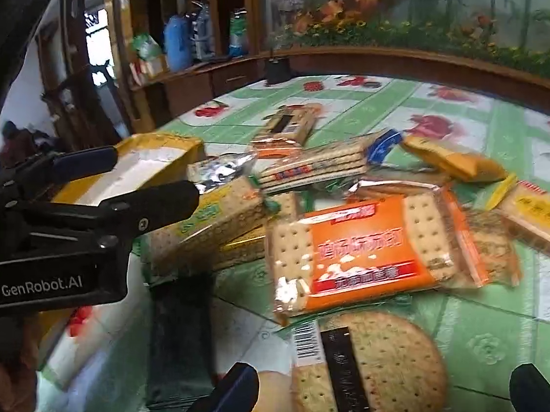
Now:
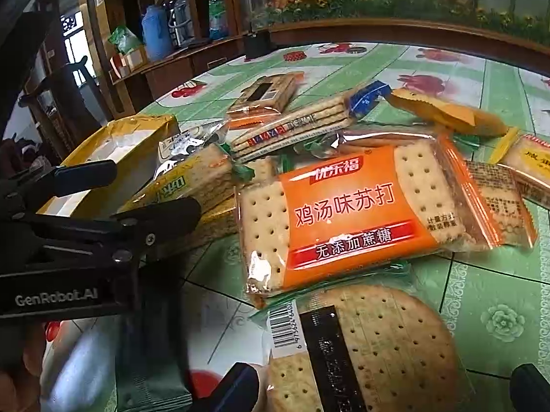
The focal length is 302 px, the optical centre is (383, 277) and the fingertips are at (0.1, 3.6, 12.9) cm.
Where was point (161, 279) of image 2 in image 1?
[193, 293]
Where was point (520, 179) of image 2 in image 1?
[512, 223]
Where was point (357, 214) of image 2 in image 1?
[371, 253]
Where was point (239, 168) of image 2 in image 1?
[268, 202]
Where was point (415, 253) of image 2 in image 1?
[417, 288]
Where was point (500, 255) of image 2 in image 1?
[488, 291]
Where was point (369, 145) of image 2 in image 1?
[383, 191]
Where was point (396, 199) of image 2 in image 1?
[402, 242]
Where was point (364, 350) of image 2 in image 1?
[371, 364]
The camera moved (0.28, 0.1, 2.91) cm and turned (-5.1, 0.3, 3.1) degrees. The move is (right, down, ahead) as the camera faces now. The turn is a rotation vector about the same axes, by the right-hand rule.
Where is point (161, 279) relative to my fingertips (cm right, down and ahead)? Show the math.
In image 1: (193, 293)
Lens distortion: too large to triangulate
Depth ≈ 14.3 cm
Right of the camera ≈ -13.1 cm
Down from the camera ≈ 0.1 cm
From the fingertips = (right, down, depth) - fingertips = (-13.1, 0.1, 14.3) - (0.1, 3.6, 12.9) = (-13.2, -3.5, 1.4) cm
Between the fingers? no
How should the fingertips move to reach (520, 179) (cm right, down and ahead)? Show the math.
In image 1: (512, 223)
Lens distortion: too large to triangulate
Depth ≈ 18.1 cm
Right of the camera ≈ 9.3 cm
Down from the camera ≈ -6.6 cm
From the fingertips = (right, down, depth) - fingertips = (9.3, -6.6, 18.1) - (0.1, 3.6, 12.9) = (9.2, -10.2, 5.2) cm
Between the fingers? no
